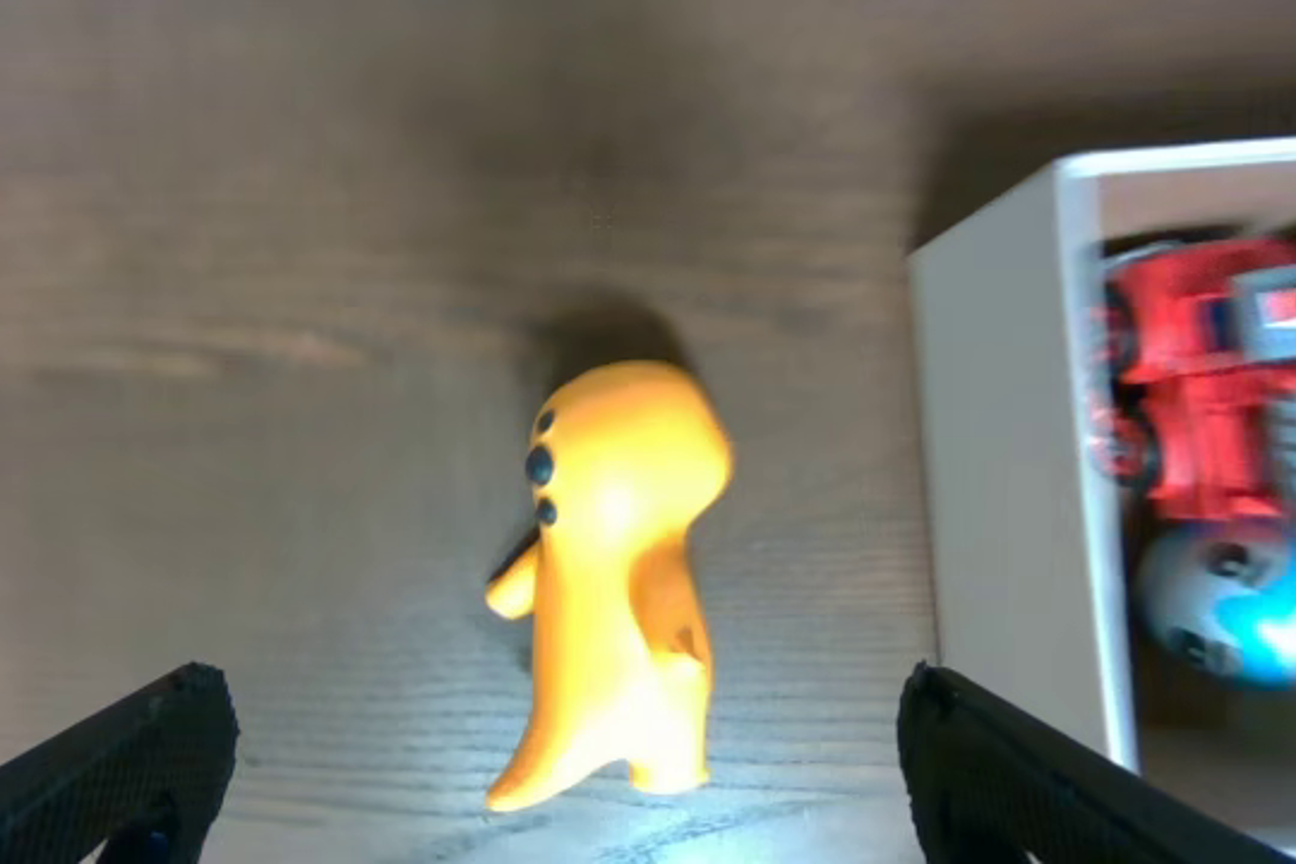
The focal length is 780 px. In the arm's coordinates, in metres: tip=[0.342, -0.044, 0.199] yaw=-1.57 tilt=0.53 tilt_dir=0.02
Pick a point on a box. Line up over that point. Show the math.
Box: at (1040, 639)
Going straight down, the gripper lands at: (558, 572)
Gap right in the picture ≈ 0.142 m
Gap up in the picture ≈ -0.016 m
Picture right, in the arm's axes = (cos(yaw), sin(yaw)) = (cos(-1.57), sin(-1.57)) = (0.001, -1.000)
Picture up, in the arm's axes = (-sin(yaw), cos(yaw)) = (1.000, 0.001)
Move = gap right × picture right + gap up × picture up = 0.142 × (0.001, -1.000) + (-0.016) × (1.000, 0.001) = (-0.016, -0.142) m
New position = tip + move = (0.342, -0.044) + (-0.016, -0.142) = (0.326, -0.186) m
Length of the move = √((-0.016)² + (-0.142)²) = 0.143 m
Already lined up (within 0.02 m)? 0.143 ≥ 0.02, so no
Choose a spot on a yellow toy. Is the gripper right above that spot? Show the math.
Yellow toy: at (630, 464)
Going straight down, the gripper lands at: (558, 572)
Gap right in the picture ≈ 0.022 m
Gap up in the picture ≈ 0.034 m
Picture right, in the arm's axes = (cos(yaw), sin(yaw)) = (cos(-1.57), sin(-1.57)) = (0.001, -1.000)
Picture up, in the arm's axes = (-sin(yaw), cos(yaw)) = (1.000, 0.001)
Move = gap right × picture right + gap up × picture up = 0.022 × (0.001, -1.000) + 0.034 × (1.000, 0.001) = (0.034, -0.022) m
New position = tip + move = (0.342, -0.044) + (0.034, -0.022) = (0.376, -0.066) m
Length of the move = √(0.034² + (-0.022)²) = 0.040 m
Lined up (within 0.02 m)? 0.040 ≥ 0.02, so no
